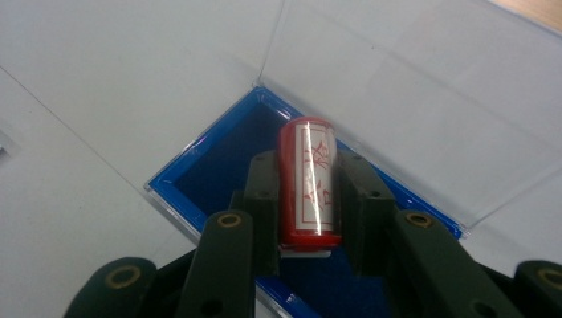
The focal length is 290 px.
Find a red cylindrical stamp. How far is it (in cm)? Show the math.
Pixel: (306, 150)
Edge pixels: (305, 117), (310, 250)
Apparent size = sqrt((310 - 305)^2 + (250 - 117)^2) = 133 px
Physical size: about 4.6 cm
Distance = focal length * physical size / apparent size = 290 * 4.6 / 133 = 10.0 cm
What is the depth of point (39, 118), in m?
0.168
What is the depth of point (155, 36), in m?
0.202
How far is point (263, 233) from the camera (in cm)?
7.7
